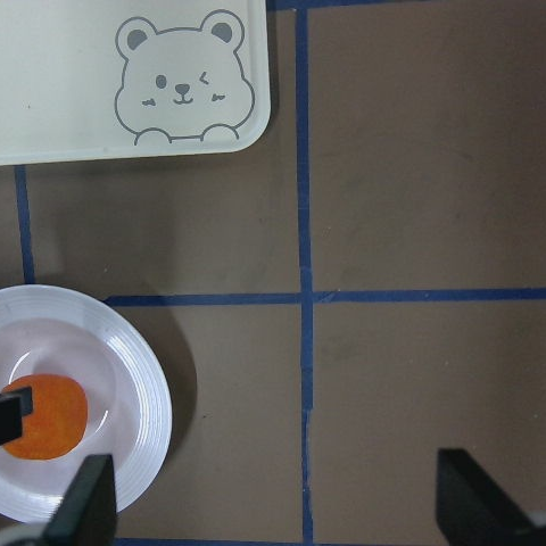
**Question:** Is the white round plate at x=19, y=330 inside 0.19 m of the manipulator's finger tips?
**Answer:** no

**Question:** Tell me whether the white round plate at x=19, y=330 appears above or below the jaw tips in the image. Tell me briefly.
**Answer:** The white round plate at x=19, y=330 appears above the jaw tips in the image.

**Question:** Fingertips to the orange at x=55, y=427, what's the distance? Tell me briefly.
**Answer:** About 0.316 m.

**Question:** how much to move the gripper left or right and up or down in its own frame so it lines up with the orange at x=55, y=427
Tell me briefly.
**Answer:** Move 0.156 m left and 0.096 m down.

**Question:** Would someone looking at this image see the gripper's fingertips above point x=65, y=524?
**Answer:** Yes.

